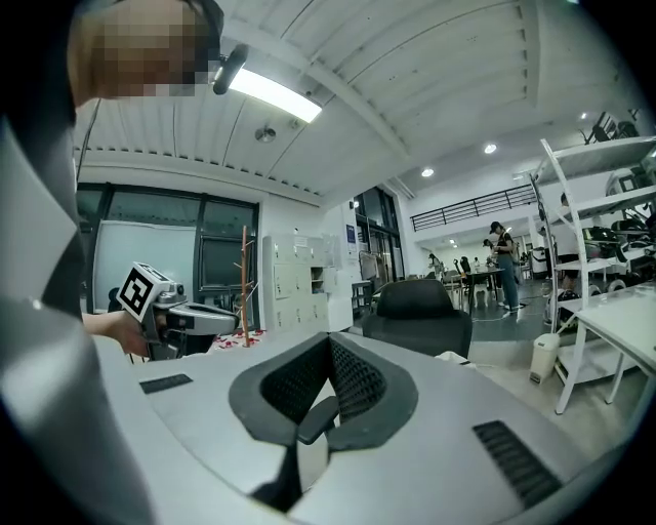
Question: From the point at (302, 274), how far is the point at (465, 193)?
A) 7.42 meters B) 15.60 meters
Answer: A) 7.42 meters

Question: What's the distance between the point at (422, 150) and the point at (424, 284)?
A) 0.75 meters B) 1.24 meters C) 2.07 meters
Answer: C) 2.07 meters

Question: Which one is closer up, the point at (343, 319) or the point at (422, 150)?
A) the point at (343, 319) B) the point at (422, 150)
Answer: B) the point at (422, 150)

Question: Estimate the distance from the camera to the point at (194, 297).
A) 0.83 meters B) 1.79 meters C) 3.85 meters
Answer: B) 1.79 meters

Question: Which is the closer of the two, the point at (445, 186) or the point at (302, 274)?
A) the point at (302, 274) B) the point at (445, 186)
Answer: A) the point at (302, 274)

